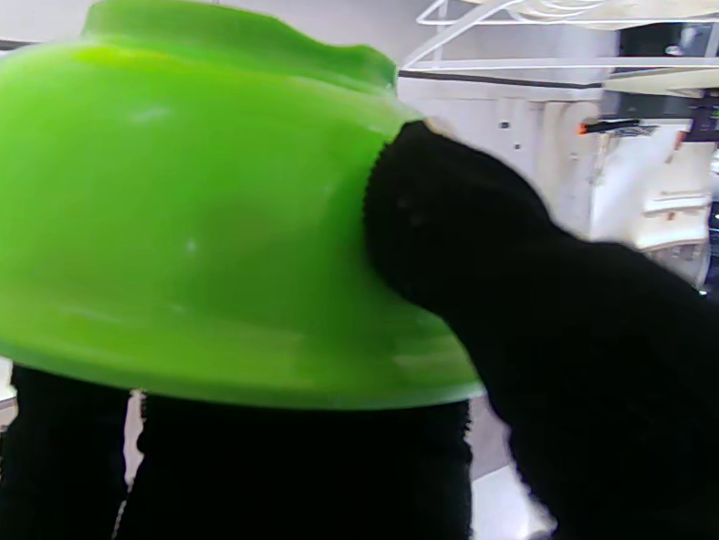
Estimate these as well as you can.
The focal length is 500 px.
Query: what is distance of point (478,120) to the camera
A rough figure will do. Reply in plain English.
Result: Close to 85 centimetres.
Query: the camera and point (560,203) more than 60 centimetres apart?
Result: Yes
Query: Looking at this photo, is point (77,116) or point (560,200) farther from where the picture was taken? Reply in plain English.
Result: Point (560,200), by depth.
Query: Check: point (35,192) nearer than 20 centimetres to camera?
Result: Yes
Query: Which is farther from the spot the photo was taken from, point (333,15) or point (365,301)? Reply in plain English.
Result: I think point (333,15).
Query: What's the length of the vector from point (333,15) to point (35,192)? A rough figure will do. Reply in plain English.
Result: Best guess: 58 centimetres.
